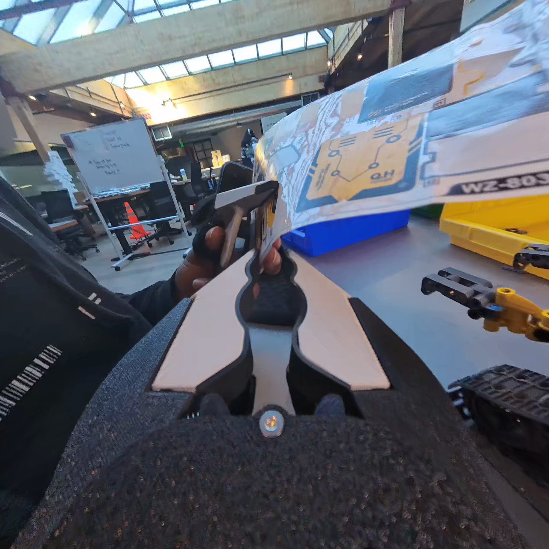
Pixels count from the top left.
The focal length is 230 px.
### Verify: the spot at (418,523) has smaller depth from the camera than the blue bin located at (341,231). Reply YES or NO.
YES

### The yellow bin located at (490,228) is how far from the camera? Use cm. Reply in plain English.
Seen from the camera, the yellow bin located at (490,228) lies at a depth of 33.5cm.

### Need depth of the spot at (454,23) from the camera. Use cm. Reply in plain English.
The spot at (454,23) lies at roughly 472.9cm from the camera.

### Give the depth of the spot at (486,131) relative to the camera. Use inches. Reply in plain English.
In this image, the depth of the spot at (486,131) is roughly 3.3in.

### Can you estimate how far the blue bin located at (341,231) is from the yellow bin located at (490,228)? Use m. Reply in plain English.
The straight-line distance between the yellow bin located at (490,228) and the blue bin located at (341,231) is 0.227m.

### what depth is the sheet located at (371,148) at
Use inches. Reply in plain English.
Relative to the camera, the sheet located at (371,148) sits at a depth of 4.3in.

